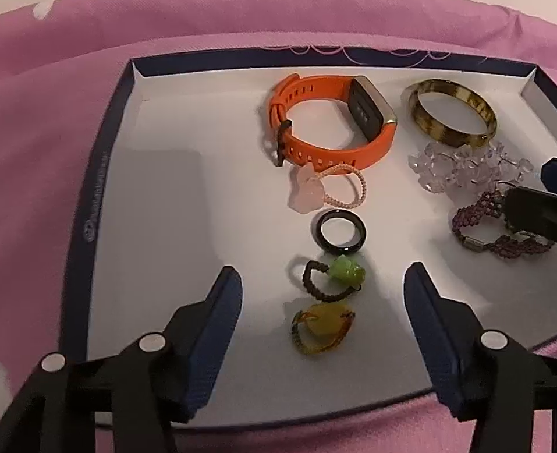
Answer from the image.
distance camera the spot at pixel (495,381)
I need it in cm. Relative to the camera, the spot at pixel (495,381) sits at a depth of 6.1 centimetres.
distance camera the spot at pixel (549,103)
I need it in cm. Relative to the camera, the spot at pixel (549,103) sits at a depth of 20.2 centimetres.
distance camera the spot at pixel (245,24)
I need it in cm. Relative to the camera, the spot at pixel (245,24) sits at a depth of 24.4 centimetres.
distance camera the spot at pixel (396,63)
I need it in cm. Relative to the camera, the spot at pixel (396,63) sits at a depth of 20.2 centimetres.
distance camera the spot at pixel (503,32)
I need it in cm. Relative to the camera, the spot at pixel (503,32) sits at a depth of 25.4 centimetres.
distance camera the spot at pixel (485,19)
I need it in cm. Relative to the camera, the spot at pixel (485,19) sits at a depth of 24.6 centimetres.
